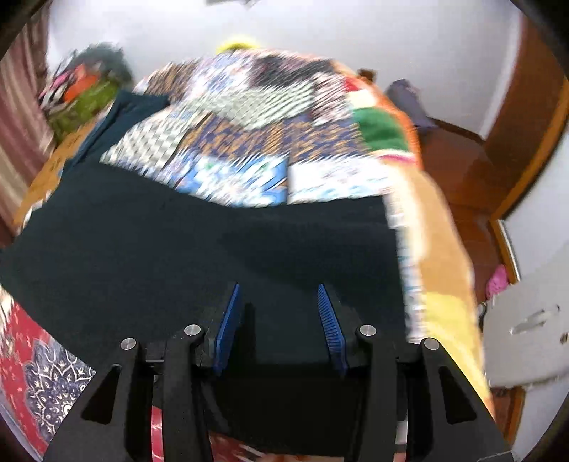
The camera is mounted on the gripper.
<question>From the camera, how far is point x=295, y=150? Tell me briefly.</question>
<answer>About 28.4 centimeters from the camera.</answer>
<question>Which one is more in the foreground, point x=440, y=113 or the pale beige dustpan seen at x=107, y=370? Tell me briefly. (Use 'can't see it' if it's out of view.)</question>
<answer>can't see it</answer>
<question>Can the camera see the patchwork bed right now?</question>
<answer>yes</answer>
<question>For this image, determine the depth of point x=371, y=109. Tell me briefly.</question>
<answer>That's 31.8 centimeters.</answer>
